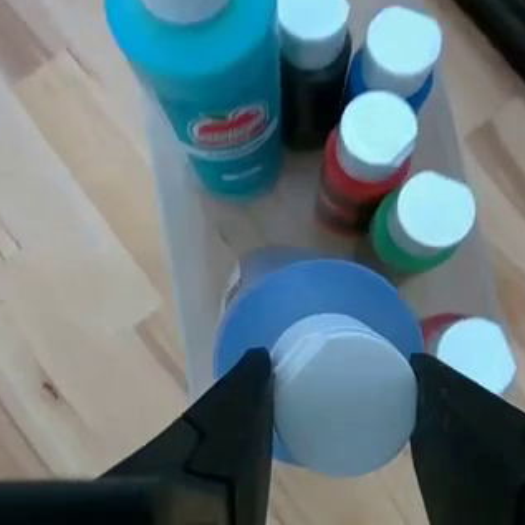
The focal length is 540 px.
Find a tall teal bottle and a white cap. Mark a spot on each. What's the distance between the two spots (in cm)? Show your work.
Tall teal bottle: pixel (194, 30), depth: about 14.8 cm
White cap: pixel (378, 123), depth: about 18.7 cm
Offset in the image plane: about 5.9 cm
Depth offset = 18.7 - 14.8 = 3.9 cm
Straight-line distance = sqrt(offset in the image plane^2 + depth offset^2) = sqrt(5.9^2 + 3.9^2) = 7.1 cm
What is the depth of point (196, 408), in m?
0.078
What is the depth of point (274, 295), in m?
0.128
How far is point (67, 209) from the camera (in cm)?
28.7
